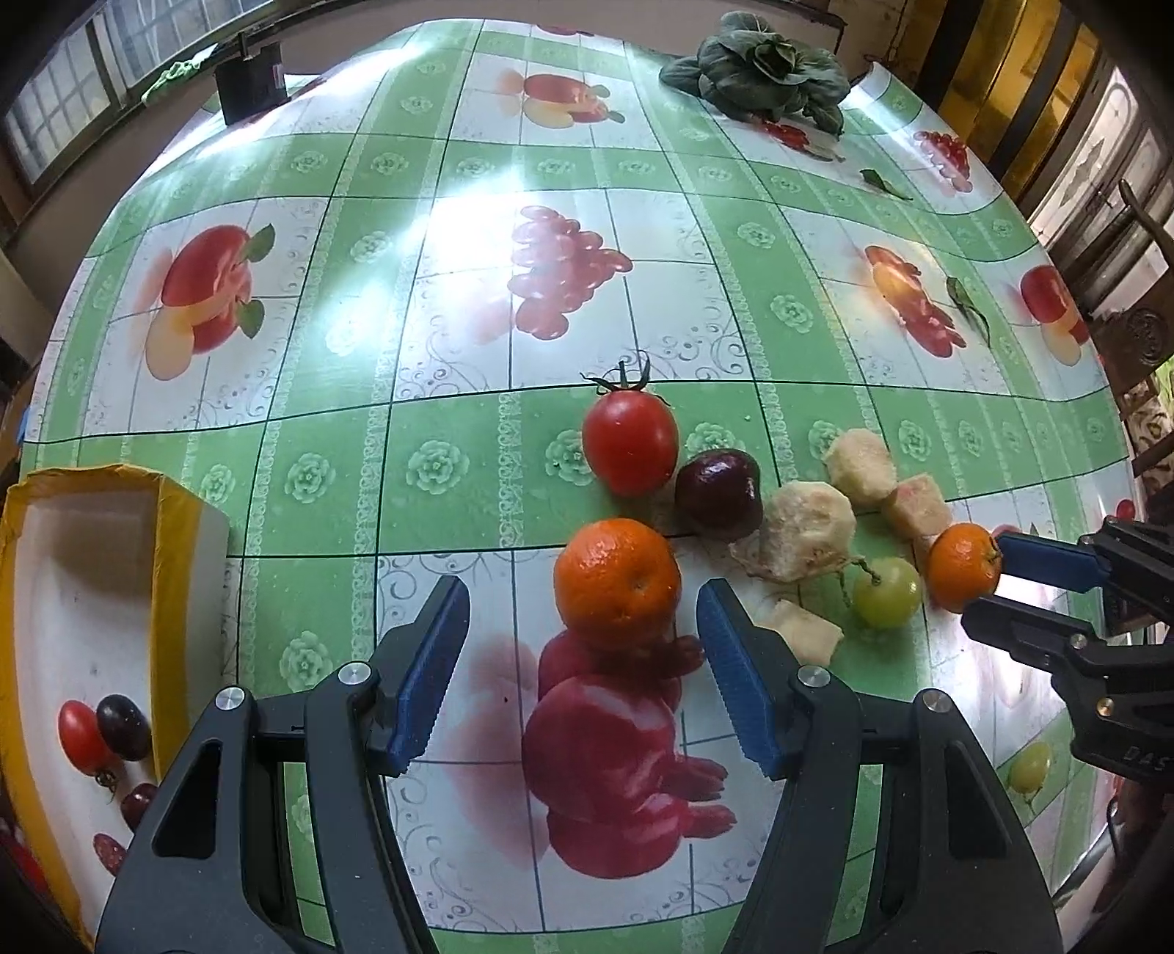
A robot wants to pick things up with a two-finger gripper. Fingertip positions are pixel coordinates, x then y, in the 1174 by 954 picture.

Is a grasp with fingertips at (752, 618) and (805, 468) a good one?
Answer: Yes

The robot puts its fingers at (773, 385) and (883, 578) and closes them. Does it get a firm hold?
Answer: No

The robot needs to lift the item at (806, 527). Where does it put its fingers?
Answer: [[731, 597], [788, 462]]

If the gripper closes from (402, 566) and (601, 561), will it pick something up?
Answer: No

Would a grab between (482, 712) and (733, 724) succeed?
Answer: No

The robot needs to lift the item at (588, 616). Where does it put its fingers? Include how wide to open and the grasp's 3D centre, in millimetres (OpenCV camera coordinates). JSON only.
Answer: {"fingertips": [[541, 530], [689, 650]], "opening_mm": 58, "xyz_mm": [10, 33, 132]}

